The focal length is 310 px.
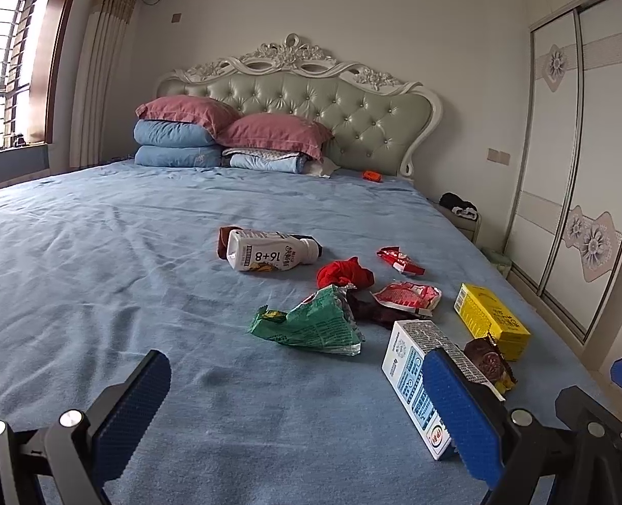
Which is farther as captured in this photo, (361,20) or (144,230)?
(361,20)

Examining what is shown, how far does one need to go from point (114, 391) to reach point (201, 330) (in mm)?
223

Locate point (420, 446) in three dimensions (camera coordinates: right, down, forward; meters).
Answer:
(0.078, 0.134, 0.179)

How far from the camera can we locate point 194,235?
1.850ft

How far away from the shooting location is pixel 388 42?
1.827m

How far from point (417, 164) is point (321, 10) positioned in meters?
1.355

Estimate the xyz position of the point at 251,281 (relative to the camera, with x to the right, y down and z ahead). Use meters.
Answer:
(-0.078, 0.039, 0.405)

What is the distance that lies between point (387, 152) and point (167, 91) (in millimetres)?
1726

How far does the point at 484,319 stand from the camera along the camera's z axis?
31.5 cm

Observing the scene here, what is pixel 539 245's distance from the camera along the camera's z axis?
1.654 meters

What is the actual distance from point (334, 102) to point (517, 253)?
1.671 m

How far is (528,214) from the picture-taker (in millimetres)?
1829

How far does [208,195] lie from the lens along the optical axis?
2.954 ft

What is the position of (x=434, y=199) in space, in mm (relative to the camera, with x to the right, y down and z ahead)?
(901, -393, 2144)

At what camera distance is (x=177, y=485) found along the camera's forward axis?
133 millimetres

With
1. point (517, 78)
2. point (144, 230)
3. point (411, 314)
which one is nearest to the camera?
point (411, 314)

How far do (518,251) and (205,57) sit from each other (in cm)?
274.2

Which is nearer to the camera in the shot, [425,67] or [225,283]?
[225,283]

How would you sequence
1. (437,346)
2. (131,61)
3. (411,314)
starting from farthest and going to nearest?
(131,61) > (411,314) > (437,346)

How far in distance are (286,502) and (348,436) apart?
0.223ft

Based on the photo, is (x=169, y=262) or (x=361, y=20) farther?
(x=361, y=20)

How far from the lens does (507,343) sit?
28.0 centimetres

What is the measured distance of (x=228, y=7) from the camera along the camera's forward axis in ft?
6.071
